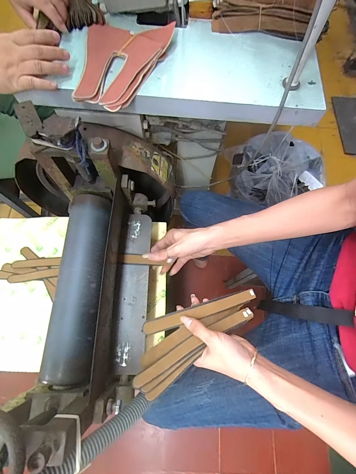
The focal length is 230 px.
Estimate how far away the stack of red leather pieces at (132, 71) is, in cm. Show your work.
Endpoints: (72, 98), (175, 23)
True span: about 21.7 cm
Span in the image = sqrt((175 - 72)^2 + (98 - 23)^2) = 127 px
Depth = focal length * true span / span in the image = 230 * 21.7 / 127 = 39.3 cm
